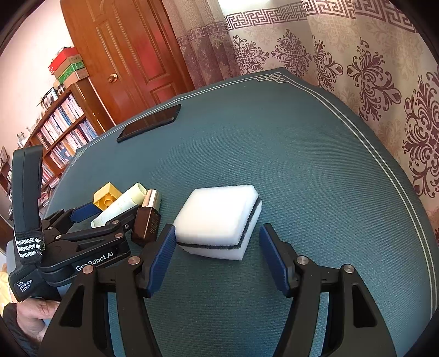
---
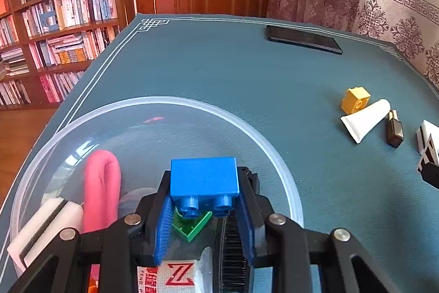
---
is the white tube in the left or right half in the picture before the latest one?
left

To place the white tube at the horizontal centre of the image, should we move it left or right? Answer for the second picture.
left

